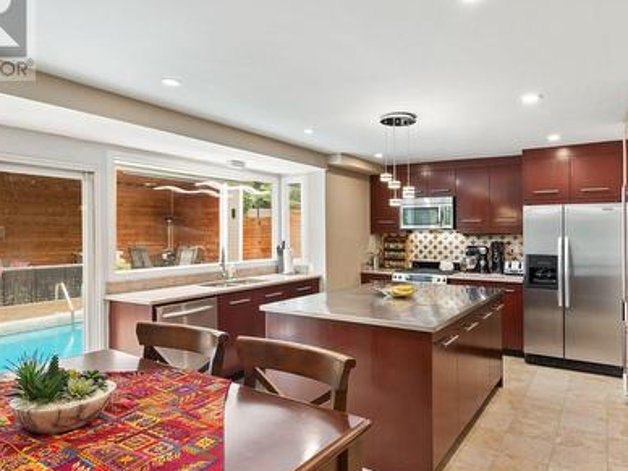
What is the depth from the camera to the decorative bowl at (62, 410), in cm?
114.9
